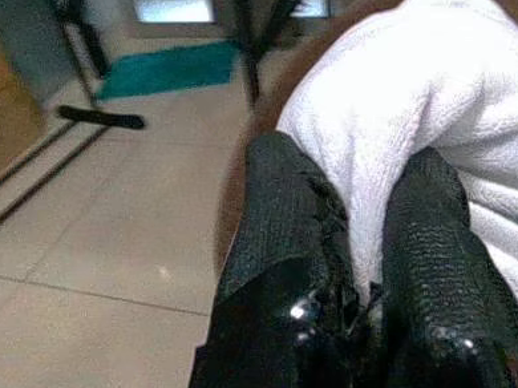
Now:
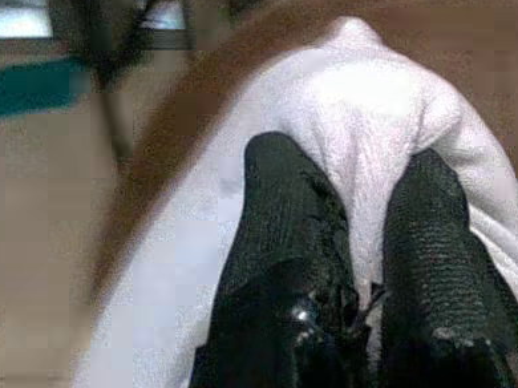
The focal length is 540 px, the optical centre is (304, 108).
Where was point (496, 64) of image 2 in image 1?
out of view
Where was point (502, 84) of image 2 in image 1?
out of view
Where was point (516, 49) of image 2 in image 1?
out of view
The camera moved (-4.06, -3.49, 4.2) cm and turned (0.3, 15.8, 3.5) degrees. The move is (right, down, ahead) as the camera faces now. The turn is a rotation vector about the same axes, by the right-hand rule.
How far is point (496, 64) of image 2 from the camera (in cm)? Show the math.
In image 1: out of view, so can't triangulate
Estimated depth: about 55.9 cm
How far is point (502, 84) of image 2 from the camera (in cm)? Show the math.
In image 1: out of view, so can't triangulate
Estimated depth: about 55.9 cm
